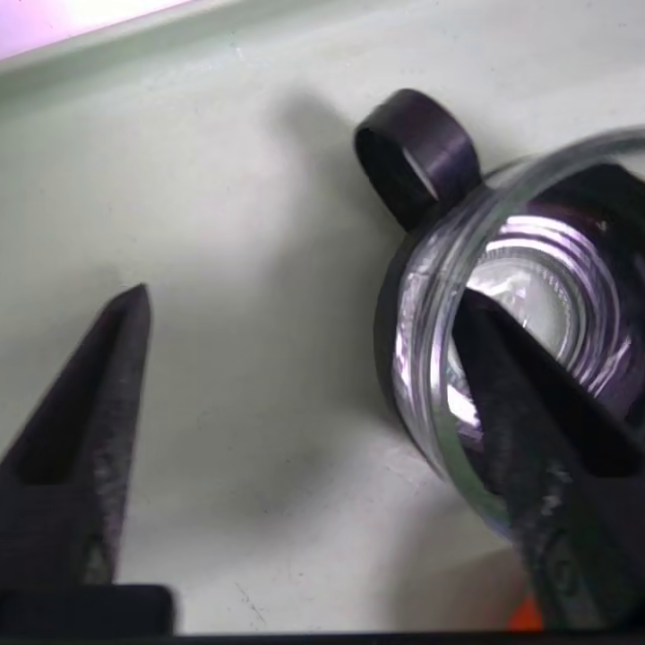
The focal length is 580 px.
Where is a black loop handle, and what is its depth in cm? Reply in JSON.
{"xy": [416, 150], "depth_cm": 12.4}
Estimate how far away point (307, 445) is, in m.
0.148
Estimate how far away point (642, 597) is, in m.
0.066
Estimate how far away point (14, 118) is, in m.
0.138
